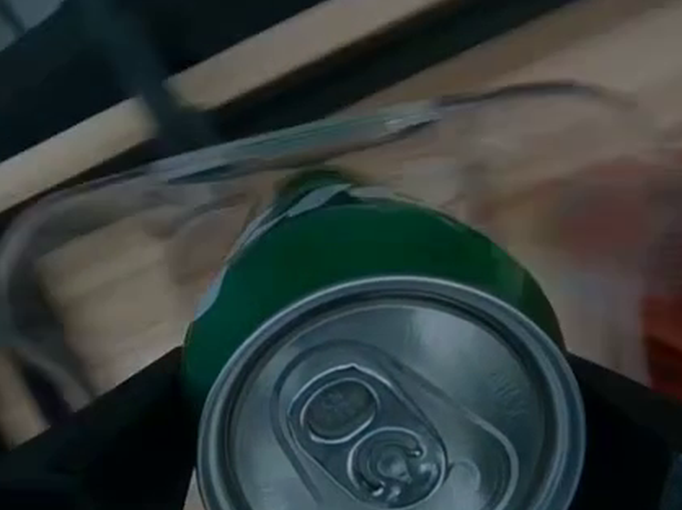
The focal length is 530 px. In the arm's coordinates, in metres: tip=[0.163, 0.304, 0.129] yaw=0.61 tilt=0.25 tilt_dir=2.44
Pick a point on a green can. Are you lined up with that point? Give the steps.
Green can: pixel (380, 382)
Where the gripper would land: (351, 372)
Offset right in the picture ≈ 0.004 m
Offset up in the picture ≈ 0.009 m
Picture right, in the arm's axes = (cos(yaw), sin(yaw)) = (cos(0.61), sin(0.61)) = (0.820, 0.573)
Picture up, in the arm's axes = (-sin(yaw), cos(yaw)) = (-0.573, 0.820)
Move = offset right × picture right + offset up × picture up = 0.004 × (0.820, 0.573) + 0.009 × (-0.573, 0.820) = (-0.002, 0.010) m
Goal = tip + move = (0.163, 0.304) + (-0.002, 0.010) = (0.161, 0.314) m
Distance to move = √((-0.002)² + 0.010²) = 0.010 m
Lined up (within 0.02 m)? 0.010 < 0.02, so yes
